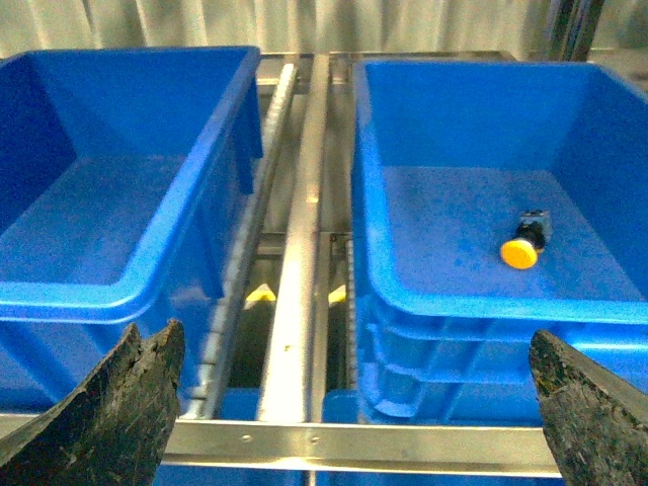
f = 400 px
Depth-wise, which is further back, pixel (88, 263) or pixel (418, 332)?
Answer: pixel (88, 263)
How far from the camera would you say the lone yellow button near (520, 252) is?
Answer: 0.472 meters
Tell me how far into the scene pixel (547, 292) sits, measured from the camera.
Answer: 0.453 meters
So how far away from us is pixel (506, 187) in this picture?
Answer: 0.609 meters
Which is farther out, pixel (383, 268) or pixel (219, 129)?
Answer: pixel (219, 129)
